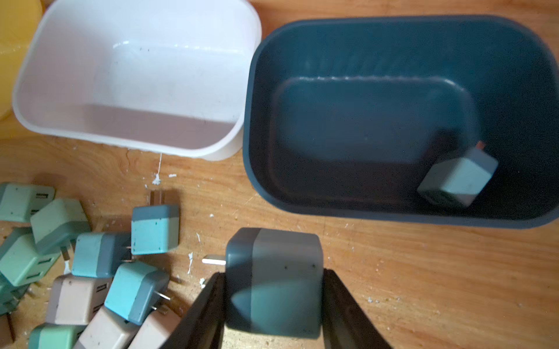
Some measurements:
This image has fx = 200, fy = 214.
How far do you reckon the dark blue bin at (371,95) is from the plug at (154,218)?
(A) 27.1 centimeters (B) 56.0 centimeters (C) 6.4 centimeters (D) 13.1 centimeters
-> (A) 27.1 centimeters
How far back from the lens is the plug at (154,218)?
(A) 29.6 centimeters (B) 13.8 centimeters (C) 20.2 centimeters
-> (C) 20.2 centimeters
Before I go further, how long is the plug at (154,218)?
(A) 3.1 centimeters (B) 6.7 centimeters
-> (B) 6.7 centimeters
